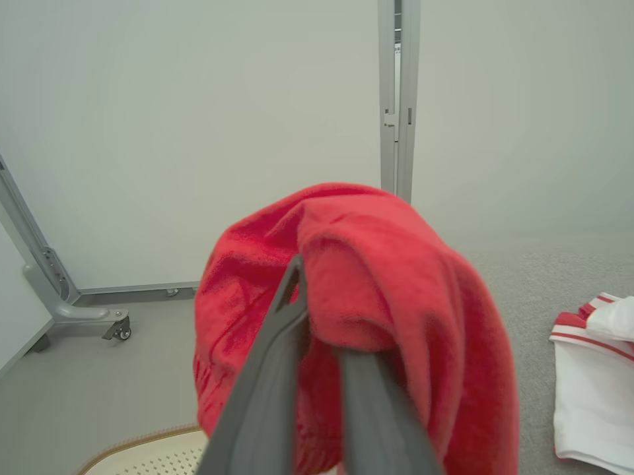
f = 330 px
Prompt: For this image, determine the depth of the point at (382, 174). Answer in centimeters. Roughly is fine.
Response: 79

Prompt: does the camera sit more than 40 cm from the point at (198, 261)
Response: Yes

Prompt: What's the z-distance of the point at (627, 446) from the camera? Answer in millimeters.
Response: 213

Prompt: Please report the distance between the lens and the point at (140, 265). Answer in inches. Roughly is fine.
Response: 37

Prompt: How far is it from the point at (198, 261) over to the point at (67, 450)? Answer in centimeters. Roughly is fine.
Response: 50

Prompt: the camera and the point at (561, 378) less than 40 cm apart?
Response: Yes

